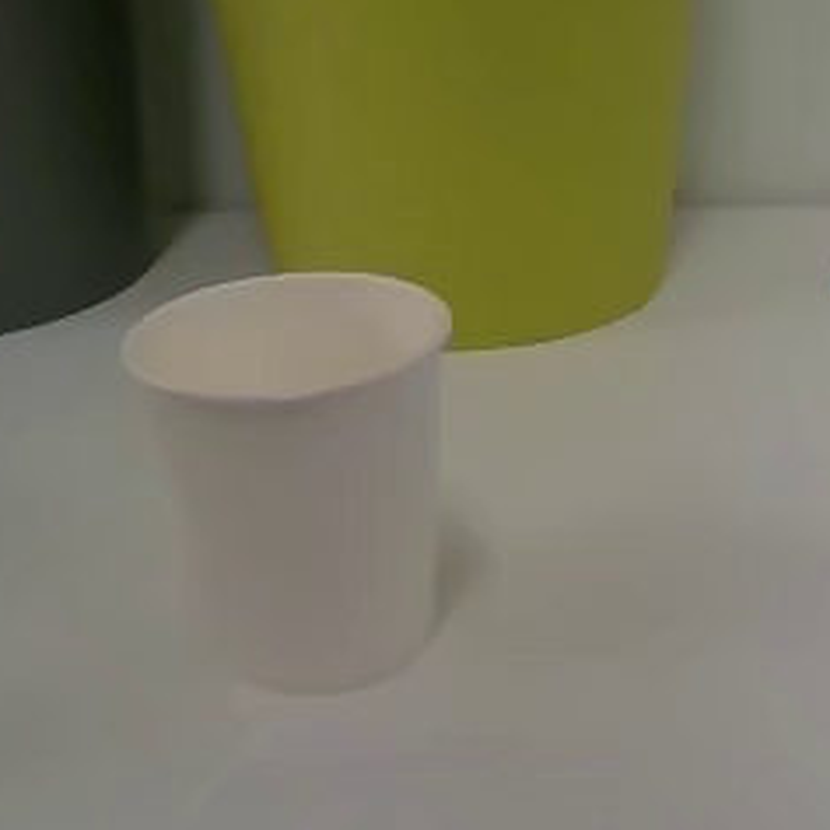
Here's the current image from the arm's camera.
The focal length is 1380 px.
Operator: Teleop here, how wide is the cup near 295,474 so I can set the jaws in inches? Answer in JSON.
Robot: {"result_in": 2.3}
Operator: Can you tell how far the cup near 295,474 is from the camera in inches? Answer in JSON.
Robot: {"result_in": 11.3}
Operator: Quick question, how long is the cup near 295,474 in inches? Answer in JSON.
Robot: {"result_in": 3.9}
